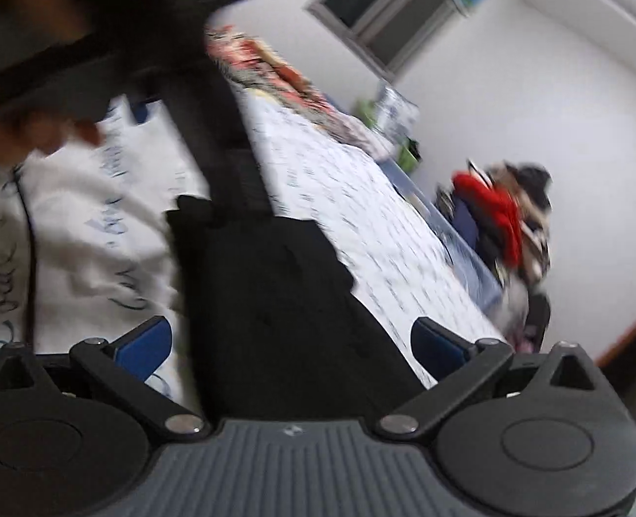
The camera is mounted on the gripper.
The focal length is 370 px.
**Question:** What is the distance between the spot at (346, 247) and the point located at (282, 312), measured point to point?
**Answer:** ~20.7 cm

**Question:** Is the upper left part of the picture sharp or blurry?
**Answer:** Blurry

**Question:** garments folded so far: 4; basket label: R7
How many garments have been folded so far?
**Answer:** 4 garments

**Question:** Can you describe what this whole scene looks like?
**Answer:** A gripper with two blue-tipped jaws is held over a bed-like surface covered in a white sheet with dark handwriting-style print, where a piece of black fabric lies. Another dark device and part of a hand show blurred at the upper left. Behind are a patterned cloth, a blue bin, a pile of clothes and a pale wall with a window.

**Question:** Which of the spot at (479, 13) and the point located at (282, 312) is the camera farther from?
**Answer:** the spot at (479, 13)

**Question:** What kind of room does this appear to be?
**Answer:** A bedroom

